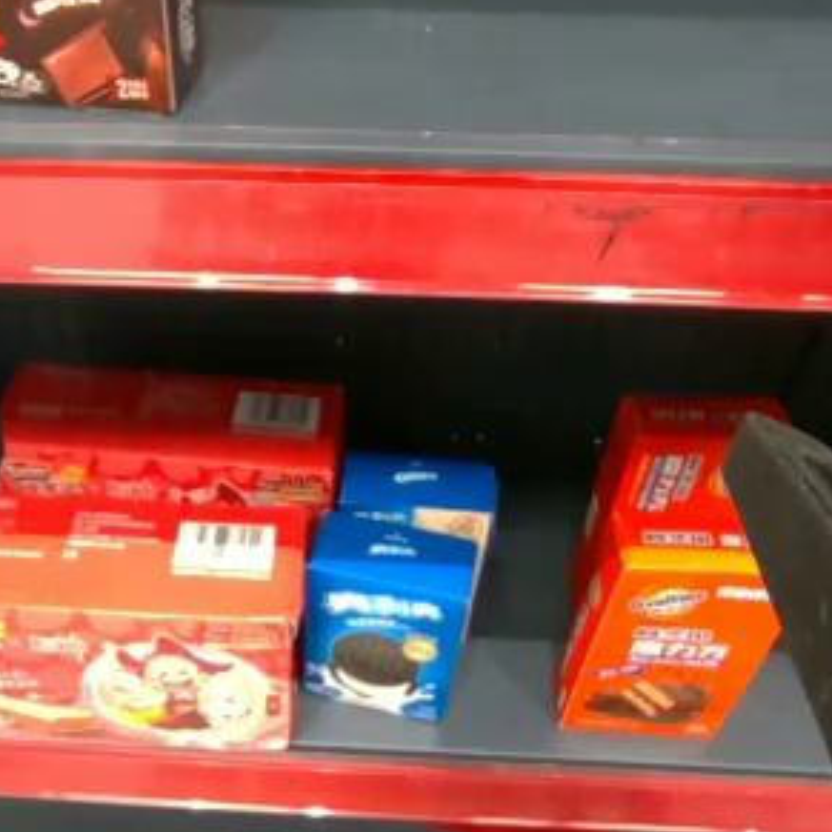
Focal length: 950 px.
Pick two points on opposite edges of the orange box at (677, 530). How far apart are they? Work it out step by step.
Physical size ≈ 20.9 cm
Edge pixels: (663, 732), (687, 398)
Size in the image = √((687 − 663)² + (732 − 398)²) = 335 px
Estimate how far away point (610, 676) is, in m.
0.565
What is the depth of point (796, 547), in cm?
11.1
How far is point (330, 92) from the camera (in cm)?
33.1
